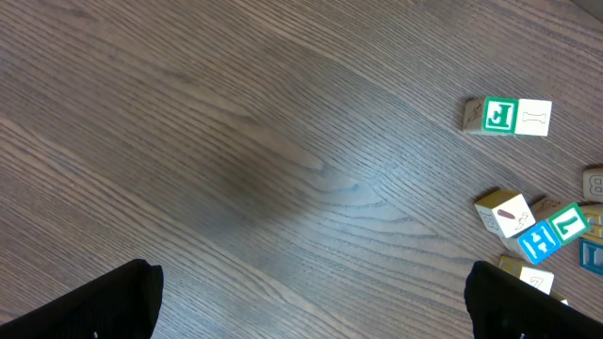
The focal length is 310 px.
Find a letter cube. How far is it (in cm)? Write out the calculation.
Location: (503, 208)
Endpoints: (494, 192), (516, 233)
Apparent size = sqrt((516 - 494)^2 + (233 - 192)^2) = 47 px
Real size ≈ 4.2 cm
Depth = focal length * real size / apparent size = 310 * 4.2 / 47 = 27.7 cm
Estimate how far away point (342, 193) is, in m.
0.298
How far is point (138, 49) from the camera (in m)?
0.286
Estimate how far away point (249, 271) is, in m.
0.301
